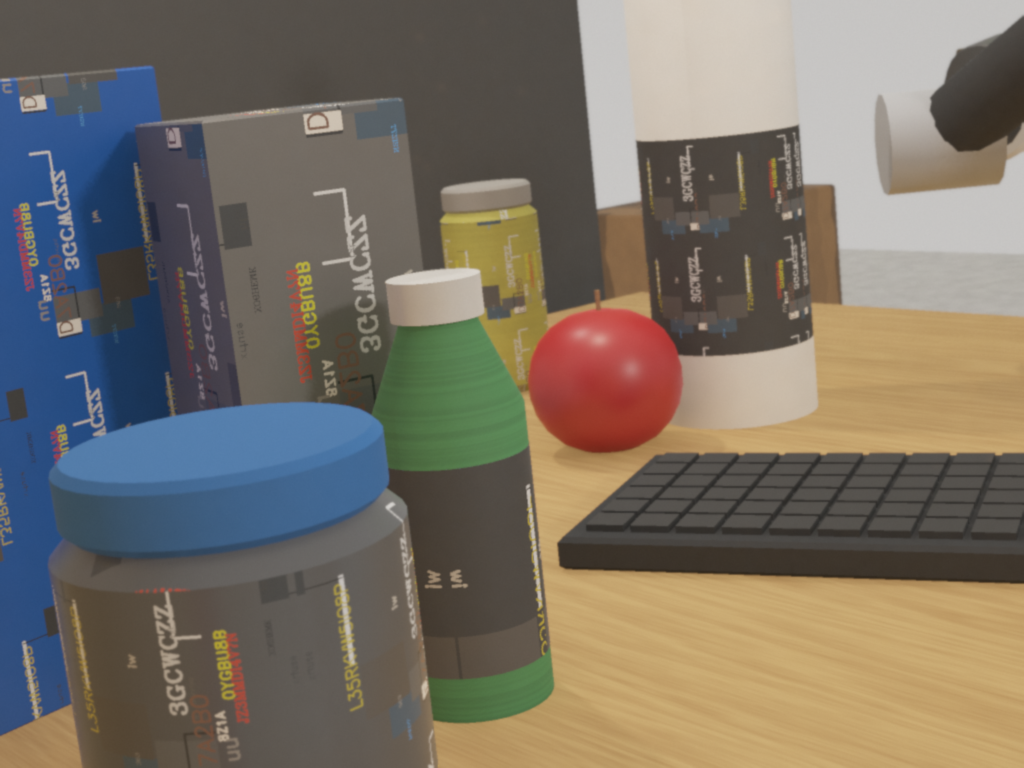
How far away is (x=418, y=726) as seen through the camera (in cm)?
33.0

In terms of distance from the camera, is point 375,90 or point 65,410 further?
point 375,90

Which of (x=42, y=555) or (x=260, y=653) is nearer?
(x=260, y=653)

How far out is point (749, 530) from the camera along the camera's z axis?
61.9 centimetres

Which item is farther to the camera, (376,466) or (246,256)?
(246,256)

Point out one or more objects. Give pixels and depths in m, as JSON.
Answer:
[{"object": "jar", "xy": [504, 261], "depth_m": 0.973}]

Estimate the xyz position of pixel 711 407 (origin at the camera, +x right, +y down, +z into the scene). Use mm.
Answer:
(107, 13, 848)

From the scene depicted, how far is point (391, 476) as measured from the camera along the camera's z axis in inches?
19.60

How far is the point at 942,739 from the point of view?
1.506 feet

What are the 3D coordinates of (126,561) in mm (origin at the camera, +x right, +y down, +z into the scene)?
(-74, 34, 304)

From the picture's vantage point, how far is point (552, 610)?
600mm

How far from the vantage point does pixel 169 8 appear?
1111 millimetres

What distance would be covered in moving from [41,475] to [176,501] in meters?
0.265

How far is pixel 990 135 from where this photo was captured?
0.850 metres

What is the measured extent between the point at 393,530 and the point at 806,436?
20.63 inches

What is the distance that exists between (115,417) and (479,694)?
169mm

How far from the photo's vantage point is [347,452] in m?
0.312

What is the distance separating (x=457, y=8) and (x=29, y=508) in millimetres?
817
